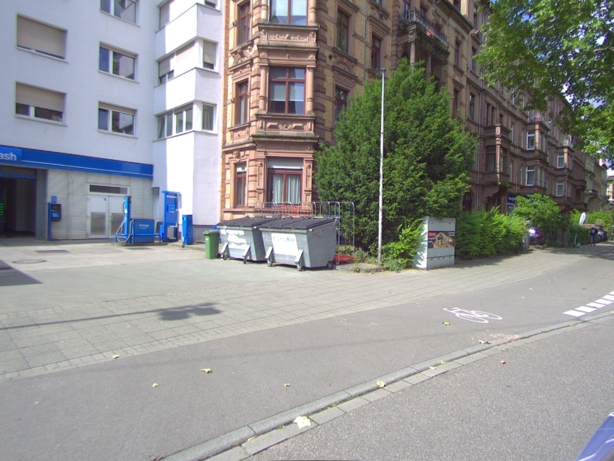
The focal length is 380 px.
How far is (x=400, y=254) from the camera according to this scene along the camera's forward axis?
37.6 feet

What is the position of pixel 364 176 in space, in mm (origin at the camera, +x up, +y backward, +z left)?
(1507, -10998, -1663)

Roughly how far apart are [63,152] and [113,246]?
531 centimetres

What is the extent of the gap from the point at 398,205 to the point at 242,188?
9002 mm

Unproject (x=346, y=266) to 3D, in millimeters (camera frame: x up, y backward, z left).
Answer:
(-978, -10627, -1109)

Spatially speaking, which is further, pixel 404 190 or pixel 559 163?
pixel 559 163

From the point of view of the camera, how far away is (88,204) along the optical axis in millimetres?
18811

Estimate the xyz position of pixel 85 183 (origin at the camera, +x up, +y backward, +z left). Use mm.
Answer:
(2208, -18650, 10686)

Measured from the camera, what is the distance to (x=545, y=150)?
4049 cm

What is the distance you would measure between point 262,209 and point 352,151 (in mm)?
4943

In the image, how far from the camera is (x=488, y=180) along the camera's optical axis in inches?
1225

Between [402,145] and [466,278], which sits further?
[402,145]

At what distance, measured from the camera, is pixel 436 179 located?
12.4 meters

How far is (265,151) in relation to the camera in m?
15.6

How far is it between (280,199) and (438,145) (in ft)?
22.9

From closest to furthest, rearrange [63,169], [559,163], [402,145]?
[402,145]
[63,169]
[559,163]

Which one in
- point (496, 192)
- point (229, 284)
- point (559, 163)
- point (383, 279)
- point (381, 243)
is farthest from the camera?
point (559, 163)

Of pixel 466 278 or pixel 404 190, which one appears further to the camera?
pixel 404 190

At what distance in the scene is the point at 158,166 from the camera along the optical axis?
2024cm

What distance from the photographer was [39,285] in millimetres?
7526

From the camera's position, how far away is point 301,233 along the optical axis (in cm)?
1024

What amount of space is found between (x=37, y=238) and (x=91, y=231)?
2142 mm

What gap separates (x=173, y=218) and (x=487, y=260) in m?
14.2
